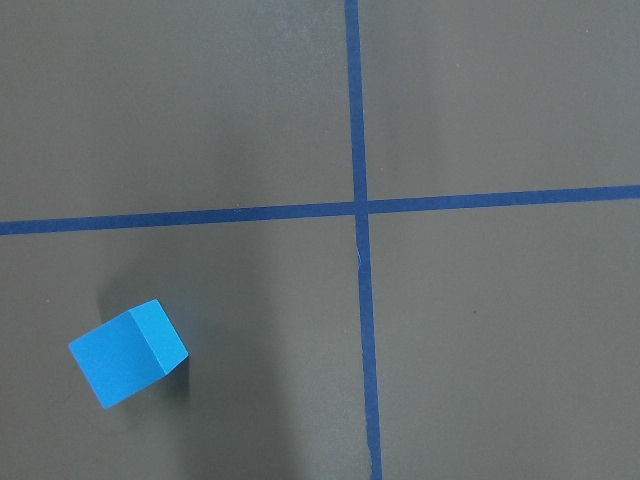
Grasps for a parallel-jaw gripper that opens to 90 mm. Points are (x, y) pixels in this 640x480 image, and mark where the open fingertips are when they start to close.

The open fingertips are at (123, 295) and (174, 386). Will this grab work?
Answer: Yes

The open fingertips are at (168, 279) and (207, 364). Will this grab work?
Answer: No

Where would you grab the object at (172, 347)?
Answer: [[112, 308], [159, 388]]

